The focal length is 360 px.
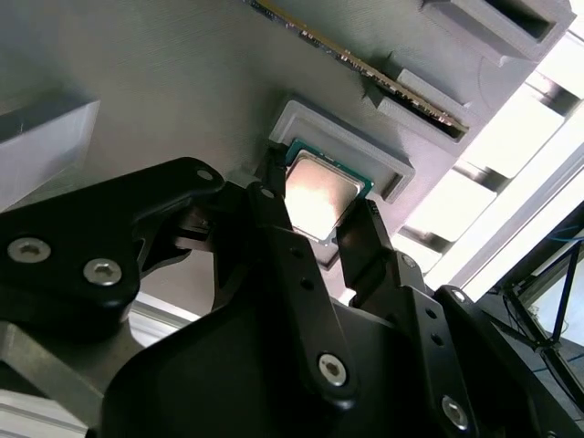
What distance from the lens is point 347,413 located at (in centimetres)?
6.3

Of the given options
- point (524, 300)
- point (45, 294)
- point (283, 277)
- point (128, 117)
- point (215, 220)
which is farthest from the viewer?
point (524, 300)

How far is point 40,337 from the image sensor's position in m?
0.061

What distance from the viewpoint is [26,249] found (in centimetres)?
6.3

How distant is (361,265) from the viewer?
136 millimetres

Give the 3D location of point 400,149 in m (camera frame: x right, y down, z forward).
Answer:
(0.045, -0.028, 0.149)

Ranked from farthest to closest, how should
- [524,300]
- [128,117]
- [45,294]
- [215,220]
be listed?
[524,300]
[128,117]
[215,220]
[45,294]

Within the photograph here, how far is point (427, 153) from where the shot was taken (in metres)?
0.150

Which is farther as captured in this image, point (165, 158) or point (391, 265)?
point (165, 158)

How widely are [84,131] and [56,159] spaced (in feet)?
0.057

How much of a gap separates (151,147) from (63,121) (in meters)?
0.034

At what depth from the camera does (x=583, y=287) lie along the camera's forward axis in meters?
1.088

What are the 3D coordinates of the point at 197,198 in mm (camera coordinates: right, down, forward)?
(-28, -5, 106)

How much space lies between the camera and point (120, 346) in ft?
0.216

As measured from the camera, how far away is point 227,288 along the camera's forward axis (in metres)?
0.101

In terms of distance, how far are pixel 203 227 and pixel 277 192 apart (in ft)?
0.087

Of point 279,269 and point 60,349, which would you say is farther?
point 279,269

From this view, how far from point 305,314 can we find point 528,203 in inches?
5.82

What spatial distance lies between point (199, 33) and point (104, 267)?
0.100 meters

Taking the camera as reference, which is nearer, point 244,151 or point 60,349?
point 60,349

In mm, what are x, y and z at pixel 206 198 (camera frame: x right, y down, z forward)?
(-25, -6, 109)

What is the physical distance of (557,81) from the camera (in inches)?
5.55

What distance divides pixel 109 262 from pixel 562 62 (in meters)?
0.169
